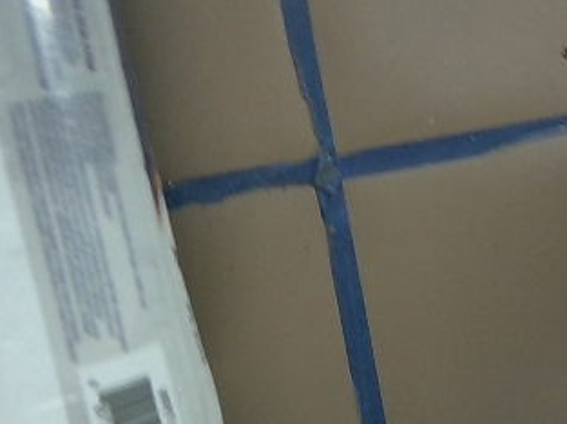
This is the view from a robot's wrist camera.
Question: What depth does the camera see the surface at (551, 178) at? Use centimeters. Roughly is fine. Tell me briefly.
Answer: The camera is 32 cm from the surface at (551, 178).

Question: Find the depth of the surface at (448, 412). Use centimeters. Roughly is fine. Tell me briefly.
Answer: Estimated at 31 cm.

Question: If you stretched a string from the surface at (278, 67) straight to the surface at (448, 412), how long would it be? Use centimeters. Roughly is fine. Tell me briefly.
Answer: Just about 14 cm.

Question: what is distance of the surface at (278, 67) to the camera
Use centimeters. Roughly is fine. Tell me briefly.
Answer: Around 29 cm.

Question: What distance is the surface at (546, 44) from the camera at? Use centimeters. Roughly is fine. Tell me briefly.
Answer: Roughly 32 cm from the viewpoint.

